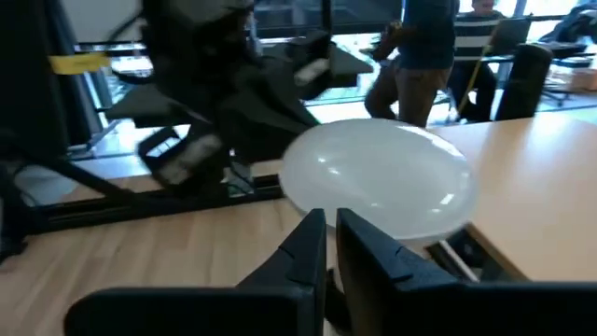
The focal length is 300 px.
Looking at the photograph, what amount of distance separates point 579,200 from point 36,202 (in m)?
1.13

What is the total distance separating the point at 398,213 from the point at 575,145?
1055mm

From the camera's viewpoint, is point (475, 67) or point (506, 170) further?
point (475, 67)

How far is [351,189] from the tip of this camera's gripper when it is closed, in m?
0.03

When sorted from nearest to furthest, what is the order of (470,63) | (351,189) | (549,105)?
(351,189), (470,63), (549,105)

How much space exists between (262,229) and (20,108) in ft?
8.47

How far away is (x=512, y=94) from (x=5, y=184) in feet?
4.86

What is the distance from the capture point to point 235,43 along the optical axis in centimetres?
22.1

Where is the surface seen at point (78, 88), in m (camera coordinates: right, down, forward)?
(-1.806, -0.649, 2.408)

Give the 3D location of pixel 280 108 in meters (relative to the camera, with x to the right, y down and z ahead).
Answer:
(-0.017, -0.043, 0.217)

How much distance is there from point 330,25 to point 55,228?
1.14m

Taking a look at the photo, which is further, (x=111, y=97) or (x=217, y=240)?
(x=111, y=97)

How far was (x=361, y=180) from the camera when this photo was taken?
0.14 m

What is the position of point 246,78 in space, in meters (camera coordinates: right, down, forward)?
(-0.041, -0.066, 0.221)

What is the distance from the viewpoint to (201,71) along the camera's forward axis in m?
0.22

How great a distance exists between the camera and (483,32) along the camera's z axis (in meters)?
1.95

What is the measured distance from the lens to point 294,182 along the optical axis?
142mm

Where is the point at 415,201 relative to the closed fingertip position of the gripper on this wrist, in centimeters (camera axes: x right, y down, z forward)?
(4.0, -0.4, 2.7)

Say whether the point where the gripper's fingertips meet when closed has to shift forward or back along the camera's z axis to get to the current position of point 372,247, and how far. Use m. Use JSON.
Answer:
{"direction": "back", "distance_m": 0.036}

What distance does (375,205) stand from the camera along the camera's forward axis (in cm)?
13.4

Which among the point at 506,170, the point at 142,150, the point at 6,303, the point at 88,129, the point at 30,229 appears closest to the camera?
the point at 142,150

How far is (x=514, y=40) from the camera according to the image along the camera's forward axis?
6.766 feet

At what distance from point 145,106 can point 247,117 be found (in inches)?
32.24

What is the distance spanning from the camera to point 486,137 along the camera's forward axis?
3.082 feet

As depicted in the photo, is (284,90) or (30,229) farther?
(30,229)

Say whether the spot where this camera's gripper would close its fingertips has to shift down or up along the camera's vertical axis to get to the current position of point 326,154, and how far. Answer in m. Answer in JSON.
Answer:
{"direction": "up", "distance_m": 0.026}

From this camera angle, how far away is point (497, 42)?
202.8 cm
